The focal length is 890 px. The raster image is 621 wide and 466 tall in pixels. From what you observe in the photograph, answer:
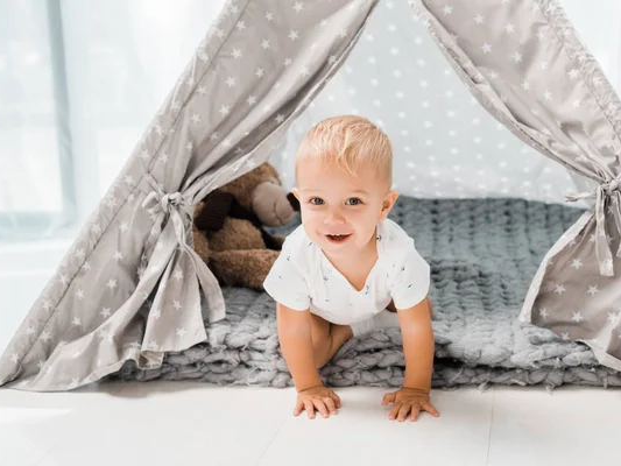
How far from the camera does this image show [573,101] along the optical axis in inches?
65.7

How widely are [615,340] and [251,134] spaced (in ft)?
2.72

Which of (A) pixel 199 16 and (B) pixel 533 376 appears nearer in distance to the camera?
(B) pixel 533 376

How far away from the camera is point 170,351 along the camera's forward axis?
1775 millimetres

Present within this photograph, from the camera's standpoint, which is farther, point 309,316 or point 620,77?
point 620,77

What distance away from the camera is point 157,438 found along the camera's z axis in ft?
5.14

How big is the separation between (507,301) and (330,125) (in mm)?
760

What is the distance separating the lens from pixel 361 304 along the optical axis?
1.68m

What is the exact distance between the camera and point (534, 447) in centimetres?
148

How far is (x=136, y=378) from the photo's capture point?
1807 millimetres

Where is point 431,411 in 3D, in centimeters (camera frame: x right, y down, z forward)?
(22, 32, 160)

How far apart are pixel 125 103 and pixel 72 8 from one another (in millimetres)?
328

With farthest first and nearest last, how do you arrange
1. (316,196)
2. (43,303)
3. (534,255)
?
(534,255) > (43,303) > (316,196)

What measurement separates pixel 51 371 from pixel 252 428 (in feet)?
1.50

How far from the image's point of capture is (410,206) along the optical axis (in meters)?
2.76

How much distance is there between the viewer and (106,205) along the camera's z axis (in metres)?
1.79

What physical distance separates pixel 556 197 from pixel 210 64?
1.36m

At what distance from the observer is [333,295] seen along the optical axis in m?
1.67

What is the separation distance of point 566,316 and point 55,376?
1022 millimetres

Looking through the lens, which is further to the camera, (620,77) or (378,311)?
(620,77)

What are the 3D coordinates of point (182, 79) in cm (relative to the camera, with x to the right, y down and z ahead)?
(-26, -31, 179)

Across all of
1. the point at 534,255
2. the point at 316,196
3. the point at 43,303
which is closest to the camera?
the point at 316,196

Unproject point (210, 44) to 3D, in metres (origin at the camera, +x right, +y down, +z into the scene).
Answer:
(-0.20, -0.38, 1.78)
